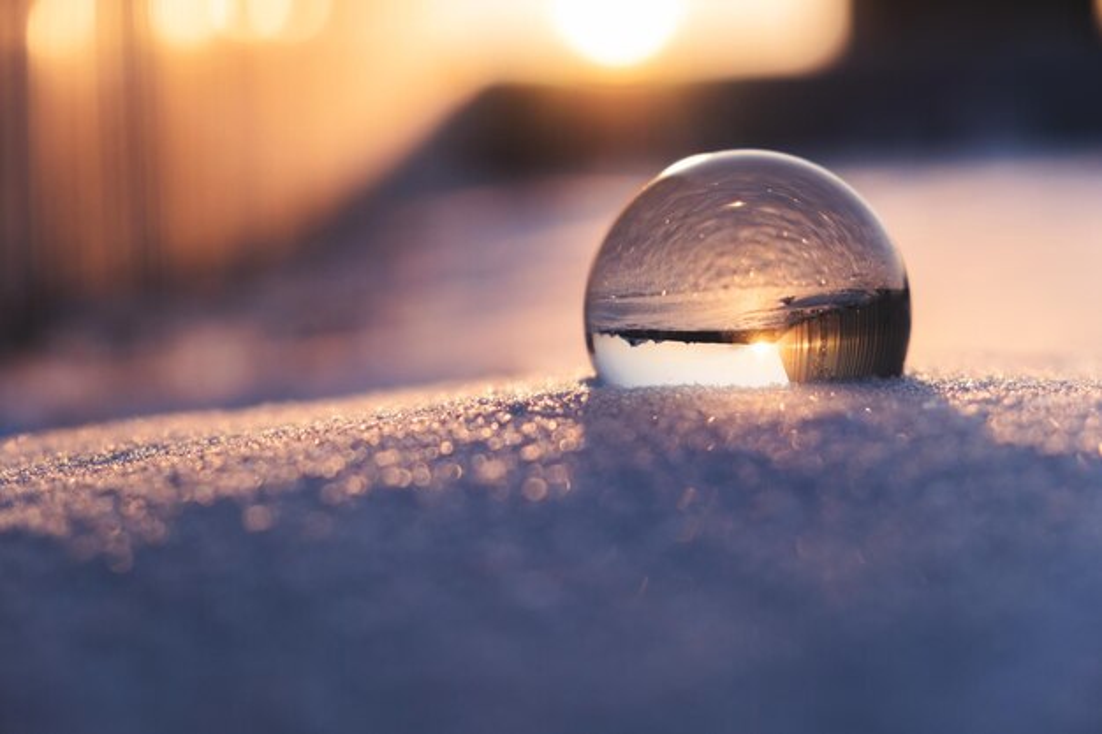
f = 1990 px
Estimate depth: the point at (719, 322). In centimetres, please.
Approx. 48.7 centimetres.
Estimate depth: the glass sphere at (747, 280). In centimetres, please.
Approx. 48.9 centimetres.
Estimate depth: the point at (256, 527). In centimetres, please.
Approx. 40.7 centimetres.
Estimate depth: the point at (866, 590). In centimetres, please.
Approx. 37.7 centimetres.
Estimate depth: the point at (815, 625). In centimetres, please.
Approx. 36.8 centimetres.
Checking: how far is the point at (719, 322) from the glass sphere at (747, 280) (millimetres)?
Approx. 13 millimetres.
